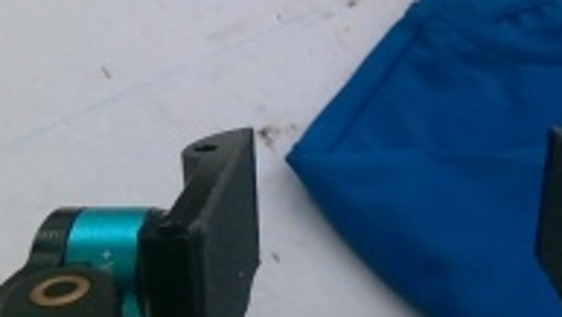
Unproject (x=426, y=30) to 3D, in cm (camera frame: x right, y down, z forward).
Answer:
(5.2, -4.6, 22.3)

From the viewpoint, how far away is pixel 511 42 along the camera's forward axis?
0.733 feet

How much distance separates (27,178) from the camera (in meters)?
0.186

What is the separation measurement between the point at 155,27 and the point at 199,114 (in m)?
0.046

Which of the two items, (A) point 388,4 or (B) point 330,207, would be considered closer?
(B) point 330,207

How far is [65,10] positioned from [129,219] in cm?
16.9

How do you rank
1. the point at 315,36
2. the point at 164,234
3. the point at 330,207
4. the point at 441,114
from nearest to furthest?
the point at 164,234, the point at 330,207, the point at 441,114, the point at 315,36

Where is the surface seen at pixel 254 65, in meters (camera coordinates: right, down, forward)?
(-0.008, -0.032, 0.220)

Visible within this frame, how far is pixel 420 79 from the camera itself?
8.41 inches

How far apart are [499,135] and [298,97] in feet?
0.220

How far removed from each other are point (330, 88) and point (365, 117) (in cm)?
1.9

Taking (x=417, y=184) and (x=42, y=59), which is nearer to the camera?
(x=417, y=184)

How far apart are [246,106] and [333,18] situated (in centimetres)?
5.7

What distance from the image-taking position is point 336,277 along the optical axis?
16.9 centimetres

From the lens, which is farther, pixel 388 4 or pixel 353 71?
pixel 388 4

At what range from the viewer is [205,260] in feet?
0.262

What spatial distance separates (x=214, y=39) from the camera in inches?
8.96

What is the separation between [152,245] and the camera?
79 mm

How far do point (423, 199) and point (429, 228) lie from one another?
0.010m

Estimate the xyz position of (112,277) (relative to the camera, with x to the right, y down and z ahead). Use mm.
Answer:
(-19, 14, 74)

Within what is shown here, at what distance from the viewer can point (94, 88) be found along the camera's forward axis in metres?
0.210

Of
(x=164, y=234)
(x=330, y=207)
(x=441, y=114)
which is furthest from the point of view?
(x=441, y=114)

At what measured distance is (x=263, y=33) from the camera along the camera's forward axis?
231 millimetres
